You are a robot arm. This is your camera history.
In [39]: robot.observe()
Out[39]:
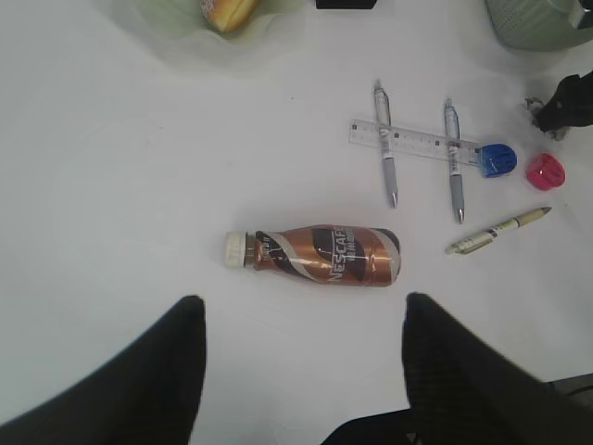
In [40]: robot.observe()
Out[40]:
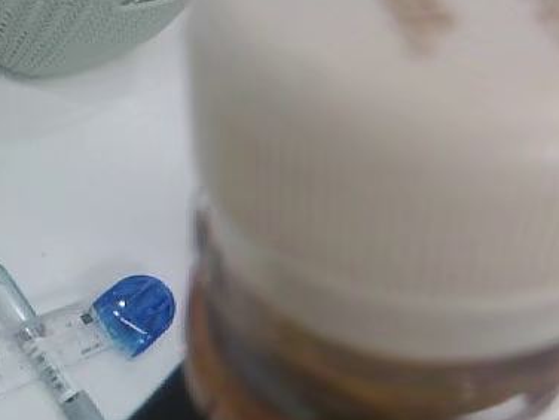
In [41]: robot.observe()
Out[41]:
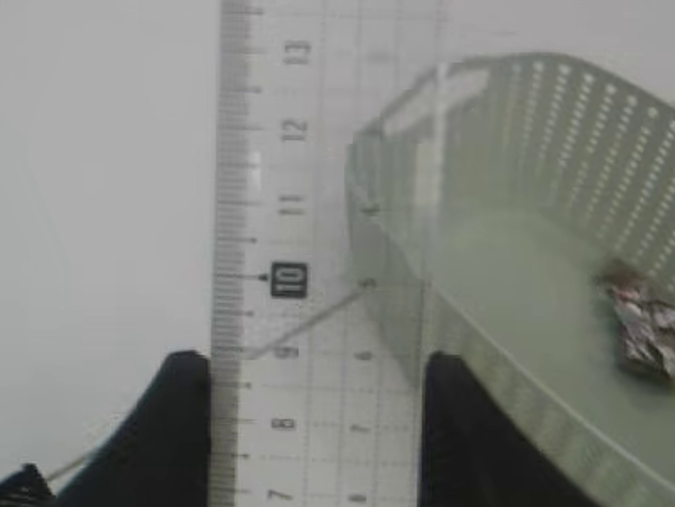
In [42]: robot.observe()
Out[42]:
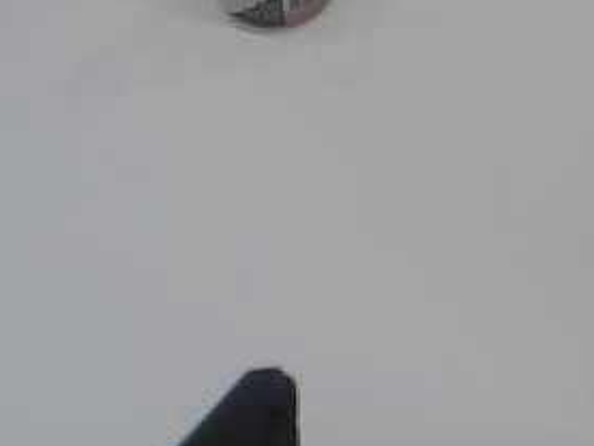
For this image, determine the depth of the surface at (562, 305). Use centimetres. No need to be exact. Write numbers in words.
Forty centimetres.

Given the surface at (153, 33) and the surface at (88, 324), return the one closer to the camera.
The surface at (88, 324).

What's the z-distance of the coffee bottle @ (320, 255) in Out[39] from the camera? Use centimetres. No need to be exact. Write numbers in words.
Forty-one centimetres.

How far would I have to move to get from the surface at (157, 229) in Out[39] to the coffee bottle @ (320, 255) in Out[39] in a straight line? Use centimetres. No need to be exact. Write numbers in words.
Sixteen centimetres.

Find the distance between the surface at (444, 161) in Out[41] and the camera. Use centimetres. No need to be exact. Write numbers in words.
Forty-one centimetres.

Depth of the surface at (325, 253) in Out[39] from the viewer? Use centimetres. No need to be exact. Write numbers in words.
Forty-one centimetres.

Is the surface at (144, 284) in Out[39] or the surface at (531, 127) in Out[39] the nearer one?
The surface at (144, 284) in Out[39].

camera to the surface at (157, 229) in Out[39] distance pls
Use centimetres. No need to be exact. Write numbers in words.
Forty-four centimetres.

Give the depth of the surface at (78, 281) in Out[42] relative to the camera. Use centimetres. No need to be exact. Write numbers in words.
Forty-four centimetres.

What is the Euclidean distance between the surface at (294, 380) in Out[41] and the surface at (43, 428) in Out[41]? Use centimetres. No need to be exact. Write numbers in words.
Twenty-eight centimetres.

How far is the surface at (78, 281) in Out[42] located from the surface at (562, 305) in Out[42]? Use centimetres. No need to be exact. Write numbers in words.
Nineteen centimetres.

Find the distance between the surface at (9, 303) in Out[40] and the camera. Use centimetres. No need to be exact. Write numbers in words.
Thirty-seven centimetres.

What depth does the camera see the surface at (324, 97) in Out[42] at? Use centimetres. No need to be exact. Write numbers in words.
Forty-eight centimetres.

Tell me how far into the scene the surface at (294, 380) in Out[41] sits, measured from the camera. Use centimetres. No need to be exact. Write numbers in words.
Eleven centimetres.

